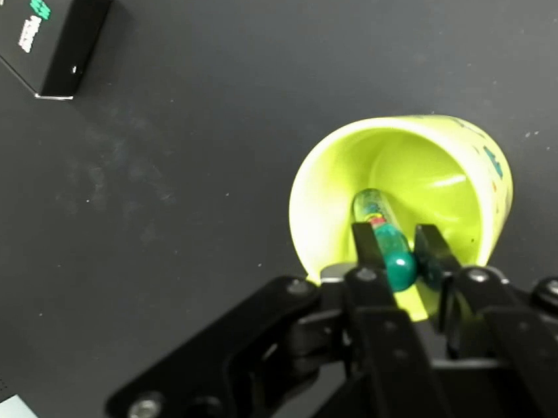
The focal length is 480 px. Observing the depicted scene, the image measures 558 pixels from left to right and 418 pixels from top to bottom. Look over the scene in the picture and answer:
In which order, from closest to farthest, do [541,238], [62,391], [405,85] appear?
[541,238], [405,85], [62,391]

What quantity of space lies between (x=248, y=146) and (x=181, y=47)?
8.8 cm

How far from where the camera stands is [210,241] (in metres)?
0.38

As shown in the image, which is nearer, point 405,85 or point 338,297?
point 338,297

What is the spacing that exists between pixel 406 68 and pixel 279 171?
0.358 feet

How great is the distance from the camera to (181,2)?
0.34 m

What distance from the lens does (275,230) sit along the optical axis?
34.5cm

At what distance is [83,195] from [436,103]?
0.32m

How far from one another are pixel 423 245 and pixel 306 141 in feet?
0.56

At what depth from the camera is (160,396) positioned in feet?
0.29

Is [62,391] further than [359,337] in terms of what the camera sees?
Yes

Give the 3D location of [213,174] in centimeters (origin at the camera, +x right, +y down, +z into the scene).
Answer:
(-4.8, -2.6, 36.2)

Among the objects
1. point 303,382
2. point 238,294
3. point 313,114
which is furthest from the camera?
point 238,294

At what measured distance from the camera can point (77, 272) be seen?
471mm

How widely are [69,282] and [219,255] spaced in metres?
0.19

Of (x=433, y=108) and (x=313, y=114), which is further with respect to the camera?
(x=313, y=114)

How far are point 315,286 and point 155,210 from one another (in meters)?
0.30

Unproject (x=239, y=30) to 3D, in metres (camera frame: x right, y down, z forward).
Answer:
(-0.026, -0.120, 0.325)

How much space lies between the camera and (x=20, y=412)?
0.98m

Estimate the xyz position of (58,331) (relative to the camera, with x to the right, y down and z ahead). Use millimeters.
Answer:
(-221, 124, 506)

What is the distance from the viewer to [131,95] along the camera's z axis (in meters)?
0.39

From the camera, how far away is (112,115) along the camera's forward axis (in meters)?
0.40

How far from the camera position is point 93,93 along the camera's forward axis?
409mm
